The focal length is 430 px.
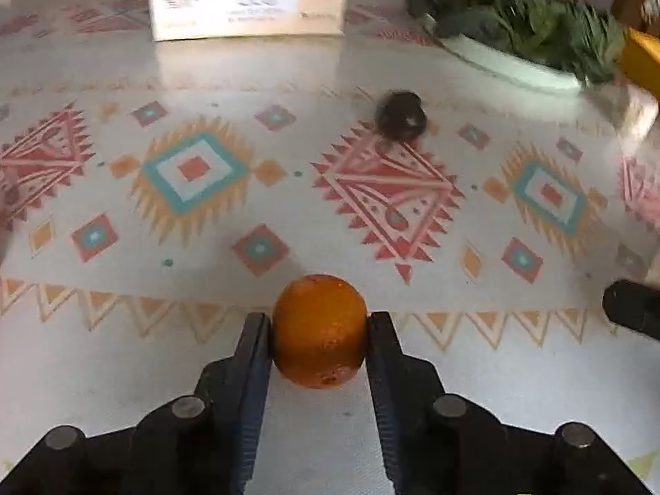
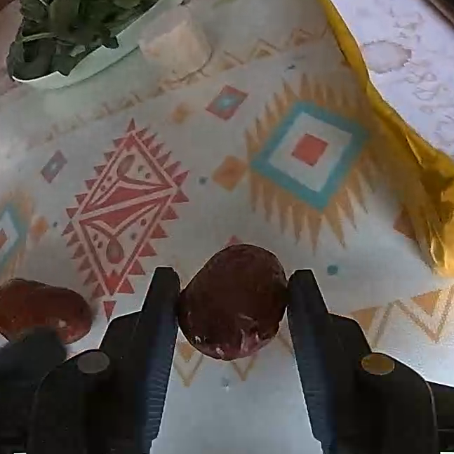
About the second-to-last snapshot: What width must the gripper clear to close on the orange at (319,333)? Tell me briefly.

1.0 inches, roughly.

